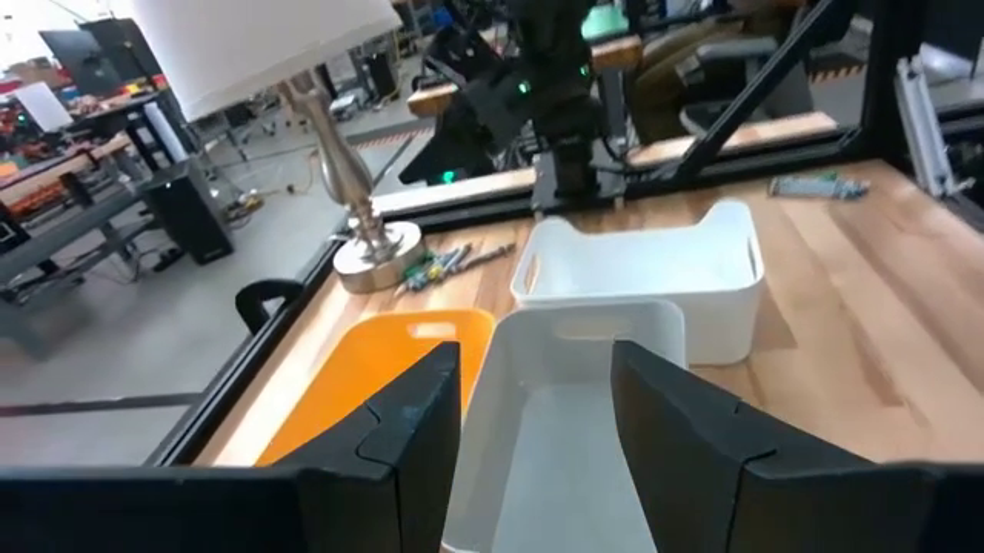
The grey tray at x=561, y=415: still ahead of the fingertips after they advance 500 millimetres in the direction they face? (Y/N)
N
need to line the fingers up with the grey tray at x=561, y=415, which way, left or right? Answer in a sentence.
To reach the grey tray at x=561, y=415, the hand has to go right.
